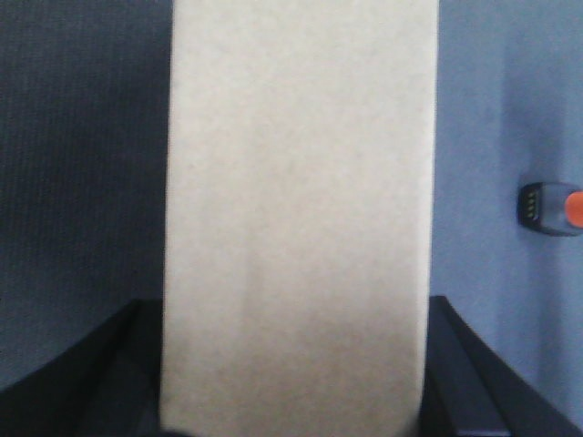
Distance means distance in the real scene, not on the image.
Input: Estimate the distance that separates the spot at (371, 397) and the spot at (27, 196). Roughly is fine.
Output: 7 inches
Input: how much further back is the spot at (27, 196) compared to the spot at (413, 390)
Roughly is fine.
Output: 5 inches
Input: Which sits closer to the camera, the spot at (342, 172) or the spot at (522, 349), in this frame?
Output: The spot at (342, 172)
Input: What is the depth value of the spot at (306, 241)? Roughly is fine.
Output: 3 inches
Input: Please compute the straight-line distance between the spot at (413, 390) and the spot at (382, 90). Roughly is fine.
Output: 2 inches
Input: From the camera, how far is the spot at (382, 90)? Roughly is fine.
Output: 3 inches
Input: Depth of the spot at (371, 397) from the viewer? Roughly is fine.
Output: 3 inches
